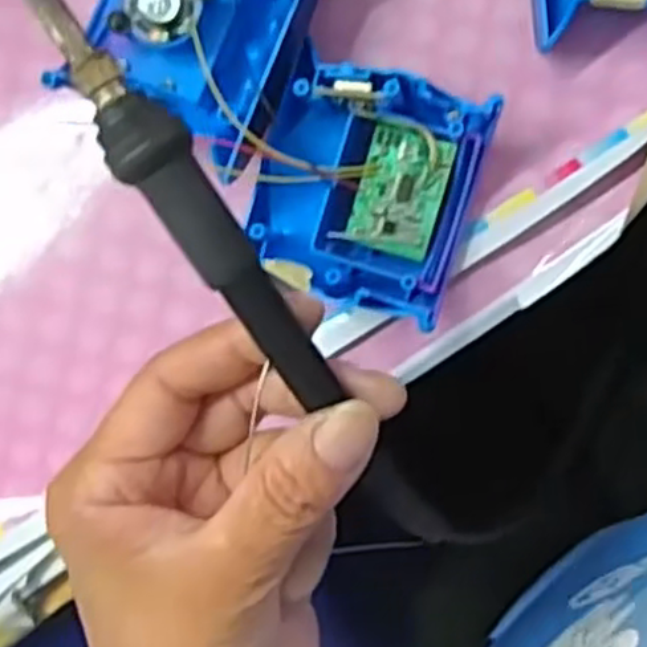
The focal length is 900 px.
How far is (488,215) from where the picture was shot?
0.328 meters

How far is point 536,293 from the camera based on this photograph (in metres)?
0.331

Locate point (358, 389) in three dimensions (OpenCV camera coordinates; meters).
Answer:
(0.010, 0.018, 0.252)

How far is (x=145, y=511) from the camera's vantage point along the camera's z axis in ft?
0.853

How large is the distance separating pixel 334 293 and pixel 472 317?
2.29 inches

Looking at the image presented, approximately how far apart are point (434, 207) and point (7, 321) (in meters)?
0.176

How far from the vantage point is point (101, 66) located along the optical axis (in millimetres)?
230

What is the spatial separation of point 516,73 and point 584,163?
1.65 inches

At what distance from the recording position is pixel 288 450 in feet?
0.785

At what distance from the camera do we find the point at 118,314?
14.09 inches

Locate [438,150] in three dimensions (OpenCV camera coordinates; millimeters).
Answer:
(41, -61, 313)

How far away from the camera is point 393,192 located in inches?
12.54

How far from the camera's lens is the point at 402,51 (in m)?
0.336

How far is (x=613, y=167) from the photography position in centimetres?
32.0

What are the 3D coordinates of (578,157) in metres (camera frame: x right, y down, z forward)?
(0.094, -0.061, 0.324)

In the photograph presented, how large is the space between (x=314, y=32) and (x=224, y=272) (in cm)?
14.1
